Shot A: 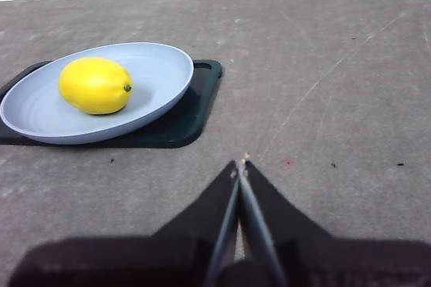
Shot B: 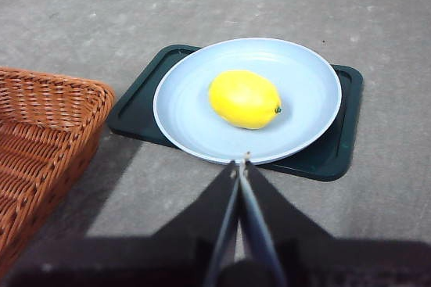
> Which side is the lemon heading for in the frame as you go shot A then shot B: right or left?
right
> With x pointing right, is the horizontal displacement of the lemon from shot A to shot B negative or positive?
positive
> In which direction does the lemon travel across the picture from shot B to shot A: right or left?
left
